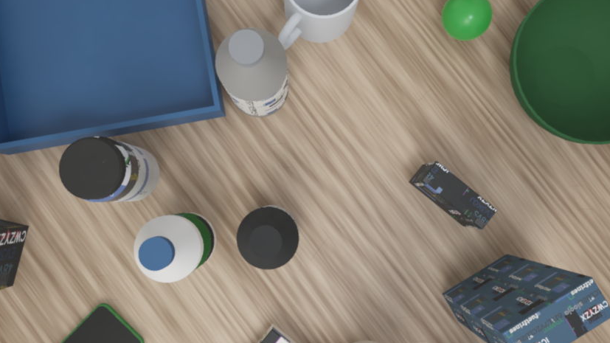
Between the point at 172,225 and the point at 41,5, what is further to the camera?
the point at 41,5

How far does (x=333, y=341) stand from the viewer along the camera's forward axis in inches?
25.03

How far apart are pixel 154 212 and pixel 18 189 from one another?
0.523ft

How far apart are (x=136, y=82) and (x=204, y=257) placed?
22.8 cm

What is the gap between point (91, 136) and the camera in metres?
0.613

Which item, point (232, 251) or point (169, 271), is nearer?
point (169, 271)

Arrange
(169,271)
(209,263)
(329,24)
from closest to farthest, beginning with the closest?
(169,271), (329,24), (209,263)

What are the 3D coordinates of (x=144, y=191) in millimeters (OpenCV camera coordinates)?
(-176, 22, 600)

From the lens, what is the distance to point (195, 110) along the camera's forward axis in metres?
0.597

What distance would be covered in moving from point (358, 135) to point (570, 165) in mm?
257

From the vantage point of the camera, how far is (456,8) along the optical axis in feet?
1.985

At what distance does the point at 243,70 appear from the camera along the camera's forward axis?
0.487 m

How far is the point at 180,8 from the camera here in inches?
25.46

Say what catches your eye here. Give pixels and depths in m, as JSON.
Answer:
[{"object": "box", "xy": [527, 305], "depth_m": 0.477}, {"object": "bottle", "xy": [268, 237], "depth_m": 0.494}, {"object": "mug", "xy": [319, 4], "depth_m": 0.649}, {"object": "jar", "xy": [108, 170], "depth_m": 0.503}]

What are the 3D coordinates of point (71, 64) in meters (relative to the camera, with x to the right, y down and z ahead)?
(-0.274, -0.126, 0.641)

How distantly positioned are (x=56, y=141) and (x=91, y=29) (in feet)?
0.462

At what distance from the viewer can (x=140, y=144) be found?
642mm

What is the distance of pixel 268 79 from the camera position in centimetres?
50.4
